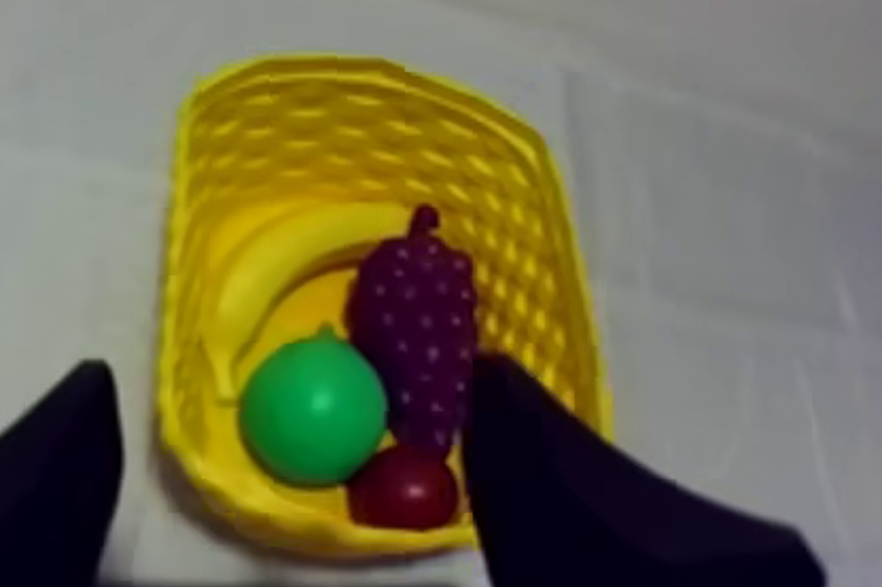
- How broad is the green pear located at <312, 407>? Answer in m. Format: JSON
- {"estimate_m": 0.062}
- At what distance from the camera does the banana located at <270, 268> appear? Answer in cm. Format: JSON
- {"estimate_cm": 38.4}
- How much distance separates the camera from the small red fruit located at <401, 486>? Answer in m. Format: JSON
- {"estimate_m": 0.313}
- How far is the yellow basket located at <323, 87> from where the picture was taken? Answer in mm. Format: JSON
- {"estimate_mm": 383}
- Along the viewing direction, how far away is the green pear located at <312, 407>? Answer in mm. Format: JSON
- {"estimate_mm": 323}
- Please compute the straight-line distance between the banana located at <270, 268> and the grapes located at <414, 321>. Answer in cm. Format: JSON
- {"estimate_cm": 7.1}
